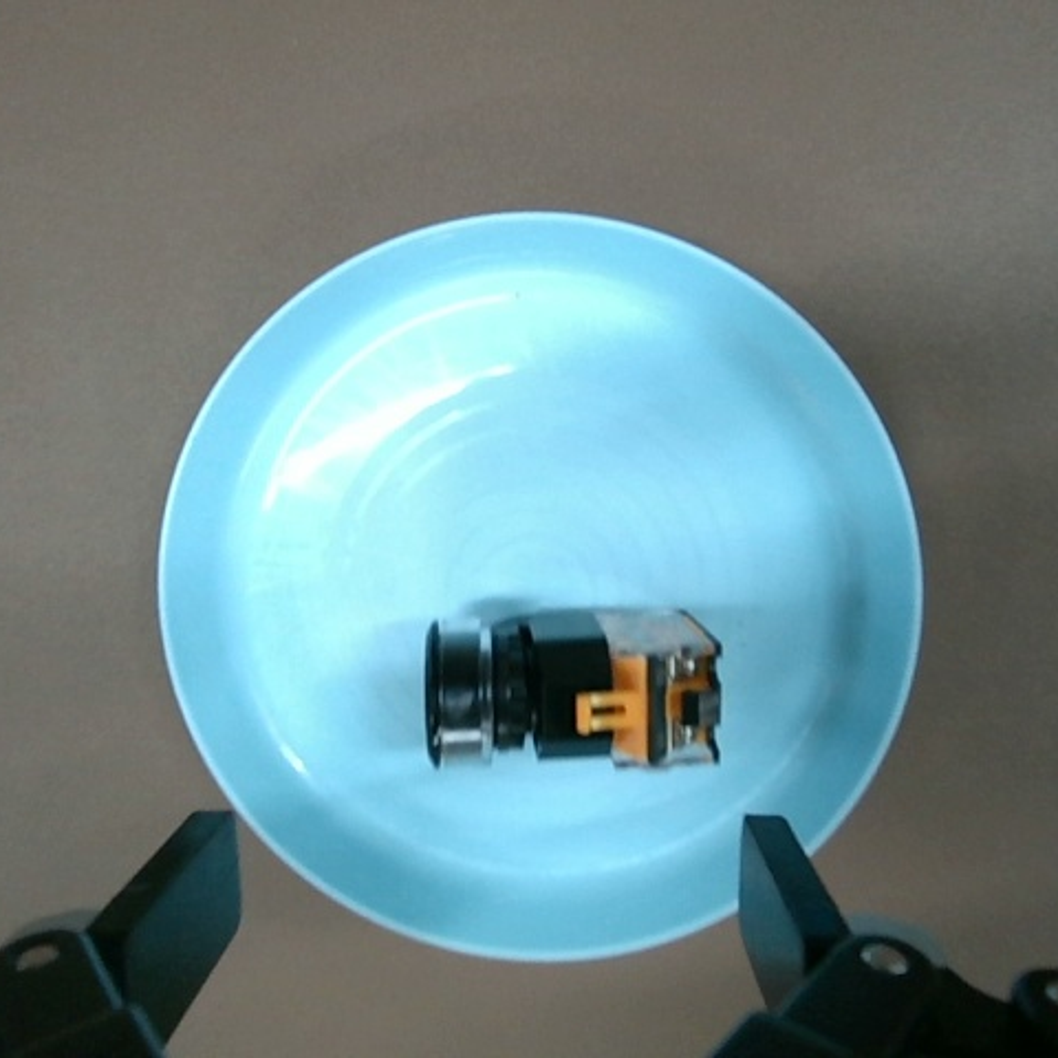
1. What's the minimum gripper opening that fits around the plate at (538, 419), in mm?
It measures about 184 millimeters.
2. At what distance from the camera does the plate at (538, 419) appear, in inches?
8.4 inches, roughly.
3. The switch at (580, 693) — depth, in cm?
I'd say 19.0 centimeters.
